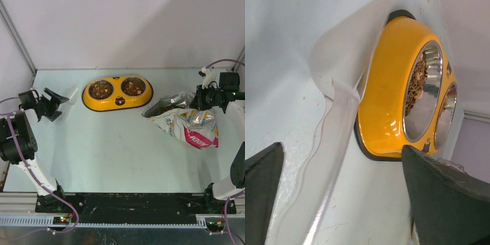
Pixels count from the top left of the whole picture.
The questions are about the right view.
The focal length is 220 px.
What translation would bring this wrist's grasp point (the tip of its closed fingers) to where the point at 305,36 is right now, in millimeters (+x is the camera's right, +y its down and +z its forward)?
(-33, -87, 25)

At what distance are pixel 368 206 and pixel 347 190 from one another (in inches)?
3.46

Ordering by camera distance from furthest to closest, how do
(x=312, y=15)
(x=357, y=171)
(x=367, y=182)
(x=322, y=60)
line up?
(x=367, y=182) → (x=357, y=171) → (x=322, y=60) → (x=312, y=15)

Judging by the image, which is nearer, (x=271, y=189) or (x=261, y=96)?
(x=271, y=189)

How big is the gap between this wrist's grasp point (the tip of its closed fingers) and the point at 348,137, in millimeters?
111

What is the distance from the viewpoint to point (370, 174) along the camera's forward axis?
334 millimetres

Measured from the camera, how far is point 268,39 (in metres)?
0.146

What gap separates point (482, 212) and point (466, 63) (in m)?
0.602

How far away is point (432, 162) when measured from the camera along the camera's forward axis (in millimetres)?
111

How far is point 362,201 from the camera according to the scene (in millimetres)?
336

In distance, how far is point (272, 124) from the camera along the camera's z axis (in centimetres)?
16.4

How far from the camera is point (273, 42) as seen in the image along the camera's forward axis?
15.0 cm

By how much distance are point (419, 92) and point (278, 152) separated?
254 mm

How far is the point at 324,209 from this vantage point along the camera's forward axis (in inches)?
9.97

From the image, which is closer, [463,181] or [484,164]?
[463,181]

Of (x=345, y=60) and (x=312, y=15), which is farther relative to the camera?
(x=345, y=60)

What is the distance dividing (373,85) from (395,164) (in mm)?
212

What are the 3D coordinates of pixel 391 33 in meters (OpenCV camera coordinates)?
(0.028, -0.105, 0.261)

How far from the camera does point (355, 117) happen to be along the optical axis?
25.9 cm

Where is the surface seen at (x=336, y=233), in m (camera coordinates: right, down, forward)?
(-0.042, 0.148, 0.290)

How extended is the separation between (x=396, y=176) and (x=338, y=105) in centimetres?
25.5

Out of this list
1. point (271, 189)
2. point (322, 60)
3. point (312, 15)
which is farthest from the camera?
point (322, 60)

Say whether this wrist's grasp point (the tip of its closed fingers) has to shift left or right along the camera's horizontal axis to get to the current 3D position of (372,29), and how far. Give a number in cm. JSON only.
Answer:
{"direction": "right", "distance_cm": 2.2}

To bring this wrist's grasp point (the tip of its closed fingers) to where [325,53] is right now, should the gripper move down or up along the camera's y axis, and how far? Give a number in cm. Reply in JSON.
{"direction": "up", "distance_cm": 8.0}

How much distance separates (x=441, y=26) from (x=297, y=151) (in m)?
0.409

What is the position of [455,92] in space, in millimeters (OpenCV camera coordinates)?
(181, -62, 474)

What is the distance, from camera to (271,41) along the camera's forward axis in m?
0.148
